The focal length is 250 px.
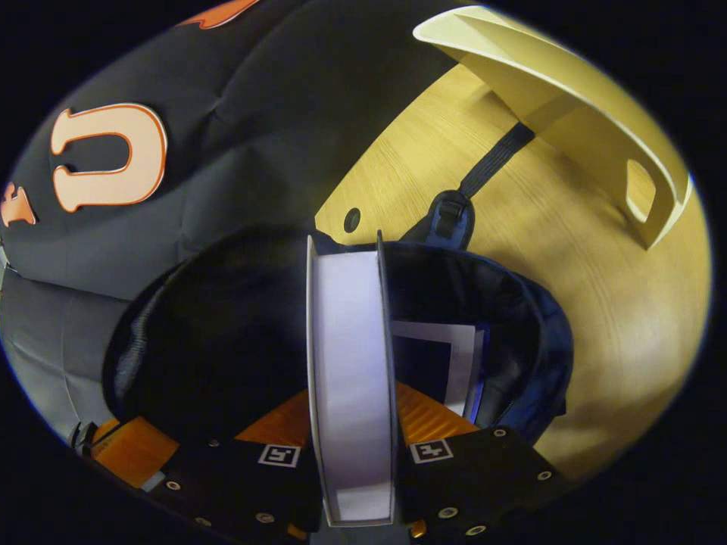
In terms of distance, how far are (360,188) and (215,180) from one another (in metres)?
0.296

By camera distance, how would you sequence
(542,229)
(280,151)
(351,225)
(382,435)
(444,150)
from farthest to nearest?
(351,225) → (280,151) → (444,150) → (542,229) → (382,435)

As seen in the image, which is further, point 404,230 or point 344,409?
point 404,230

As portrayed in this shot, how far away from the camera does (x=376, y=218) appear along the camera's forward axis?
42.4 cm

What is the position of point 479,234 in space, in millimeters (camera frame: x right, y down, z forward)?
(130, -49, 246)

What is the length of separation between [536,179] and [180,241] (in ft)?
2.148

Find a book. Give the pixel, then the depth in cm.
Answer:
[352,363], 10.7 cm

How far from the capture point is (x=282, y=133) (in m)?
0.344

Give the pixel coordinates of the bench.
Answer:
(587, 303)

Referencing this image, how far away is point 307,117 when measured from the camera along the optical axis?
332 millimetres

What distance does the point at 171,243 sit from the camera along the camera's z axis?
42.7 centimetres

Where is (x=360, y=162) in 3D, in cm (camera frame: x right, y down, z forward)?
(-0.2, -27.4, 48.1)

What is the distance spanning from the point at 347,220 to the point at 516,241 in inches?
14.04

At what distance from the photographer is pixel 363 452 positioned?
84 mm

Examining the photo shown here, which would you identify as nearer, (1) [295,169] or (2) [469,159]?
(2) [469,159]

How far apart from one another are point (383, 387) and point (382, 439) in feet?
0.100

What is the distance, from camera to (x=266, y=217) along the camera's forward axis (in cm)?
52.8

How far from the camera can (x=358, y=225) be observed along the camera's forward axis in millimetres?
465

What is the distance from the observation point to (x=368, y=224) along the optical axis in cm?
44.0
